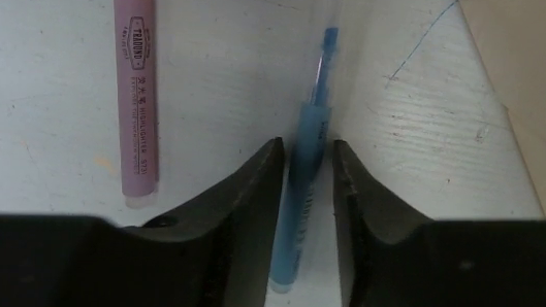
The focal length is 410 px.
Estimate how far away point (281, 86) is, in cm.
14.3
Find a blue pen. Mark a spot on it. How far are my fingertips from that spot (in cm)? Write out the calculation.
Where the fingertips would meet: at (307, 150), depth ~ 14.9 cm
Blue pen: at (304, 194), depth ~ 15.2 cm
Forward = object depth - fingertip depth = 15.2 - 14.9 = 0.3 cm
Right of the fingertips ~ -0.1 cm
Down from the fingertips ~ 1.7 cm
Straight-line distance = sqrt(forward**2 + right**2 + down**2) = sqrt(0.3**2 + (-0.1)**2 + 1.7**2) = 1.7 cm
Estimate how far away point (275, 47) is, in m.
0.139
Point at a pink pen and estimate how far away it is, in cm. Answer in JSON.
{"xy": [136, 59], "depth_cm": 13.5}
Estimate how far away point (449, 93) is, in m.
0.144
